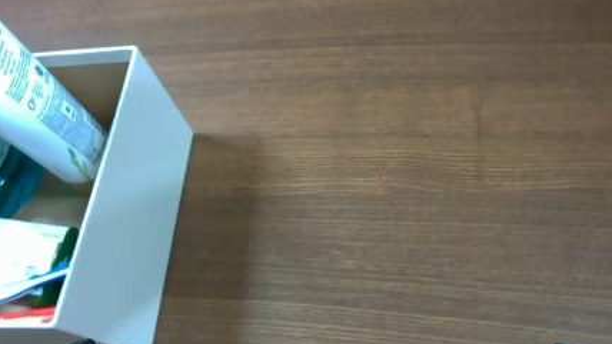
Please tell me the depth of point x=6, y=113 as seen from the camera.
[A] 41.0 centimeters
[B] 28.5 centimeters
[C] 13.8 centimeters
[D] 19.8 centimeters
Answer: [B]
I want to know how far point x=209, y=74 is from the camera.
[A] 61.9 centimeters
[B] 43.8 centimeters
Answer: [B]
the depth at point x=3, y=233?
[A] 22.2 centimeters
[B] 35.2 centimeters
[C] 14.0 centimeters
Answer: [B]
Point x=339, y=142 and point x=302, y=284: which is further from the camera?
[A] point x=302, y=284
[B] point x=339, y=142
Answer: [B]
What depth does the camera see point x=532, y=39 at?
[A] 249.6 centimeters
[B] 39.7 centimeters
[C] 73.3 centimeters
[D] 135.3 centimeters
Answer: [B]
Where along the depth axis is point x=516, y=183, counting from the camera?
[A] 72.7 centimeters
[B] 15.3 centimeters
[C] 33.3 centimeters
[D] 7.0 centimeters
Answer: [C]
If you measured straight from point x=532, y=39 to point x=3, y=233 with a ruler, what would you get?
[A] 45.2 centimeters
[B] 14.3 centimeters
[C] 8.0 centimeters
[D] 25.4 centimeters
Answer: [A]
